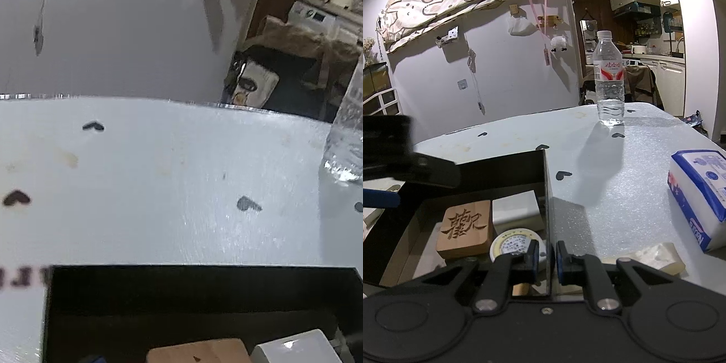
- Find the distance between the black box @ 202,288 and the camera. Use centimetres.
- The distance from the camera to the black box @ 202,288 is 23.4cm.
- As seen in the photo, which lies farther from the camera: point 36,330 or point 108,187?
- In this photo, of point 36,330 and point 108,187, the more distant one is point 108,187.
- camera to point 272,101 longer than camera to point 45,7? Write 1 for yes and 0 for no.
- 1
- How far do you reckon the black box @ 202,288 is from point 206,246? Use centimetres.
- The distance of the black box @ 202,288 from point 206,246 is about 11.1cm.
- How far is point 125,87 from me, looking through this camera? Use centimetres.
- In this image, the depth of point 125,87 is roughly 117.3cm.
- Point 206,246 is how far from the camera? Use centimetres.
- The camera is separated from point 206,246 by 34.4cm.
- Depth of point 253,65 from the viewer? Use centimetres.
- The camera sees point 253,65 at a depth of 115.6cm.
